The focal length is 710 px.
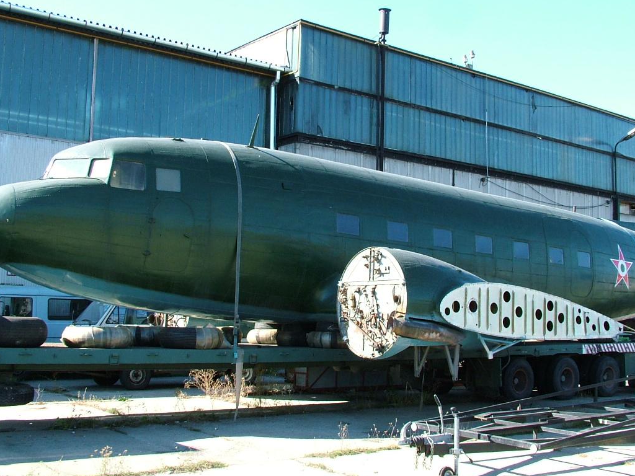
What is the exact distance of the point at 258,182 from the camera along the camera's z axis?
42.2ft

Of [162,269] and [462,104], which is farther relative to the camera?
[462,104]

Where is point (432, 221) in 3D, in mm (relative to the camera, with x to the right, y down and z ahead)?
(2432, -348, 14910)

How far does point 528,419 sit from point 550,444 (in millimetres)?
2527

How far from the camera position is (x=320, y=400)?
15.1 m

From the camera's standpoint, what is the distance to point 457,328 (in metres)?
11.9

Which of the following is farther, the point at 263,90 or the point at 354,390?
the point at 263,90

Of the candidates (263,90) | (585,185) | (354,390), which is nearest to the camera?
(354,390)

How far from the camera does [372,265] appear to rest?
461 inches

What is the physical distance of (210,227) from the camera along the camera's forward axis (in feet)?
39.7

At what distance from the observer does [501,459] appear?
381 inches

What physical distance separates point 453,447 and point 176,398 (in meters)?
8.50

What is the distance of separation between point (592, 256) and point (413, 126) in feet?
41.4

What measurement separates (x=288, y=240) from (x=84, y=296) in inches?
142

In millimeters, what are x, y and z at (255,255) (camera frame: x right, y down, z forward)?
(-1095, 300, 12544)

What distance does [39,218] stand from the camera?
426 inches

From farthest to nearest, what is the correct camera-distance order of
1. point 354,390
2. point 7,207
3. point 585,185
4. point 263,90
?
point 585,185 > point 263,90 > point 354,390 > point 7,207

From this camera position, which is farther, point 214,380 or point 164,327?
point 214,380

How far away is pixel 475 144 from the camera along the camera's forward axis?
31323 mm

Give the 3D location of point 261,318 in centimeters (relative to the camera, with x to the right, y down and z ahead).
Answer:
(-103, 148, 1312)

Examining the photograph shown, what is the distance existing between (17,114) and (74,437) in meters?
15.1

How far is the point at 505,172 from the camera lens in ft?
105

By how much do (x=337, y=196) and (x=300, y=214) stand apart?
103 centimetres
